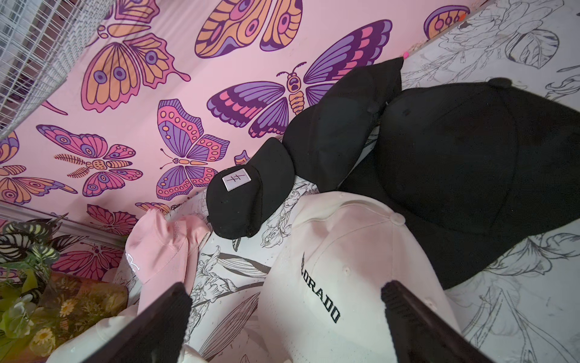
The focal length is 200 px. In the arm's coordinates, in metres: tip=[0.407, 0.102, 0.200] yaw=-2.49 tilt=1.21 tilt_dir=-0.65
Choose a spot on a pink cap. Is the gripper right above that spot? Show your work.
Pink cap: pixel (162, 247)
Spot straight below the gripper: (370, 320)
Offset right in the picture ≈ -0.373 m
Offset up in the picture ≈ 0.126 m
Picture right, in the arm's axes = (cos(yaw), sin(yaw)) = (cos(-2.49), sin(-2.49)) = (-0.795, -0.606)
Picture up, in the arm's axes = (-sin(yaw), cos(yaw)) = (0.606, -0.795)
Move = offset right · picture right + offset up · picture up = -0.373 · (-0.795, -0.606) + 0.126 · (0.606, -0.795) = (0.373, 0.126) m
New position = tip + move = (0.407, 0.102) + (0.373, 0.126) = (0.780, 0.228) m
Distance to move = √(0.373² + 0.126²) = 0.394 m
Lined up (within 0.02 m)? 0.394 ≥ 0.02, so no
